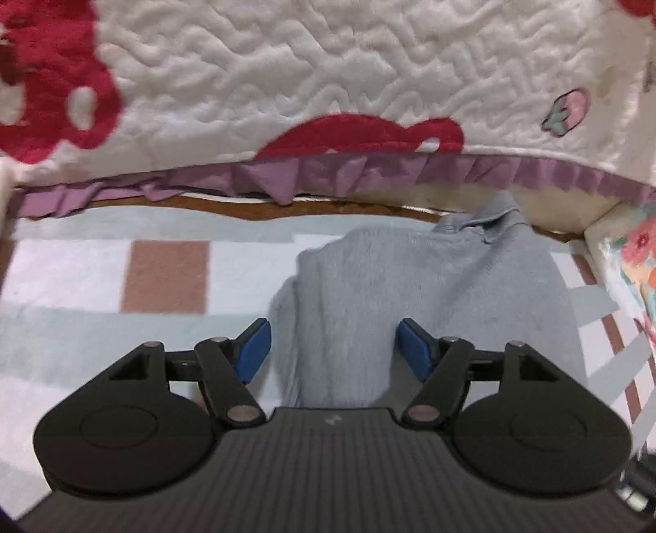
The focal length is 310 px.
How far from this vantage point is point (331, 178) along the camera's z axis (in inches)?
10.94

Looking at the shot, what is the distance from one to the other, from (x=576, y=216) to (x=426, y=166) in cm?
36.8

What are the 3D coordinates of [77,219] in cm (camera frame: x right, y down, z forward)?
(-23.0, -3.0, 20.8)

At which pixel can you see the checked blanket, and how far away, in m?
[82, 336], 0.160 m

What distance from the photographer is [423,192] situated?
0.314 meters

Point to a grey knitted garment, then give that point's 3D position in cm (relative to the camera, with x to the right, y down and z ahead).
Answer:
[431,295], at (5.6, 2.4, 16.5)

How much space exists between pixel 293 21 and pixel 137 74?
0.378 ft

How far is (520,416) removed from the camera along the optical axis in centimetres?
5.3

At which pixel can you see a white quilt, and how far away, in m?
(328, 70), 0.194 m

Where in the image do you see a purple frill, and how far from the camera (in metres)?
[328, 176], 0.276 metres

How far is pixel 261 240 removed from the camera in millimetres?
257

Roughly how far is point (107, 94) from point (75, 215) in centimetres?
11.9

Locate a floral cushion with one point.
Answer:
(632,263)

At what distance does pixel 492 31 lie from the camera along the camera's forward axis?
0.171 meters

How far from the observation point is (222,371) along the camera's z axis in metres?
0.078

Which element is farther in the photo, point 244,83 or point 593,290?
point 593,290

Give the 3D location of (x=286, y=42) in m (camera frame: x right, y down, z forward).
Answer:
(-0.031, -0.143, 0.172)

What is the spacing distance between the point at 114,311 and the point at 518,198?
44.6cm

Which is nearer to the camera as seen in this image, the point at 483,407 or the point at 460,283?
the point at 483,407

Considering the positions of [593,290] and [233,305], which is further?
[593,290]

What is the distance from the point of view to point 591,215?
16.85 inches

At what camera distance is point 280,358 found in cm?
19.3
